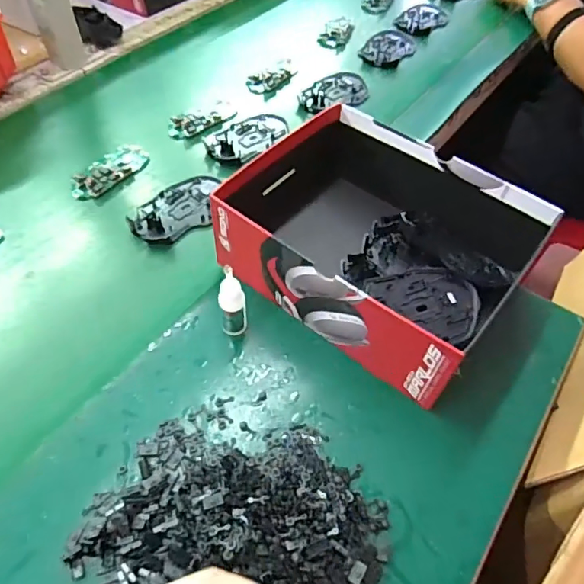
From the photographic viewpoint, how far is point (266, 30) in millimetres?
811

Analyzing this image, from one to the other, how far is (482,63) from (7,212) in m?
0.687

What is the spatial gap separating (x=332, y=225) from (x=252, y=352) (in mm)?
172

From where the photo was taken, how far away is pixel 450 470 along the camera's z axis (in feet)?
1.221

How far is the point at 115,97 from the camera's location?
2.309 feet

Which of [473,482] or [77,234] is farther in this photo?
[77,234]

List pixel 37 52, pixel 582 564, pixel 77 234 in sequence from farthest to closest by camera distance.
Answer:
pixel 37 52, pixel 77 234, pixel 582 564

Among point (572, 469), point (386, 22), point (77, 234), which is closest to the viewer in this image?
point (572, 469)

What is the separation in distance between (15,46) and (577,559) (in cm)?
89.8

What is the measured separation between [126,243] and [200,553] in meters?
0.308

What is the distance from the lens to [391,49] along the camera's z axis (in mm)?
763

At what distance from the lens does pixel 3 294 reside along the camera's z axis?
463 millimetres

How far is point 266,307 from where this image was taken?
0.450 meters

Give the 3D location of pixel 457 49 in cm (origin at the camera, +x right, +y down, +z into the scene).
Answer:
(26.5, -38.8, 79.0)

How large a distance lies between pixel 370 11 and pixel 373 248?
1.967 feet

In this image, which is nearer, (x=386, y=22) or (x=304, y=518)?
(x=304, y=518)

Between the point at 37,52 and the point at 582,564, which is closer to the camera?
the point at 582,564

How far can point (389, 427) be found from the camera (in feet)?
1.277

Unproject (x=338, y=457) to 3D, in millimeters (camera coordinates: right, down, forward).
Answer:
(35, 125, 372)

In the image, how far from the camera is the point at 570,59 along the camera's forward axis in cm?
74.7

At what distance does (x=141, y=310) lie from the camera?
0.461m

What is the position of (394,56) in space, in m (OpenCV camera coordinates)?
(0.156, -0.358, 0.752)

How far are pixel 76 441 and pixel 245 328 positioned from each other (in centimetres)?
15.9
